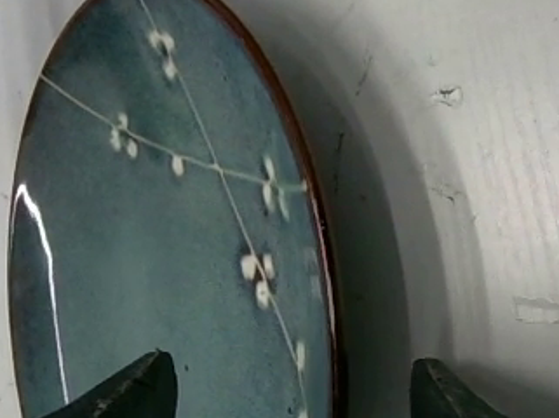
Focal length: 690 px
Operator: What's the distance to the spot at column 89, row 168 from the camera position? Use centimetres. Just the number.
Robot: 26.7
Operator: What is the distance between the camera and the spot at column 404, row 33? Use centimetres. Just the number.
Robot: 16.1
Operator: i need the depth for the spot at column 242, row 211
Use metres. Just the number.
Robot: 0.193
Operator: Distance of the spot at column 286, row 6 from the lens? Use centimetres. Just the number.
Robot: 19.5
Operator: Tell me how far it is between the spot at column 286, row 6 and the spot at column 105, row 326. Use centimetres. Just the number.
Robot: 14.3
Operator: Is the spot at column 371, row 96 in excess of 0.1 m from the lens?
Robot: yes
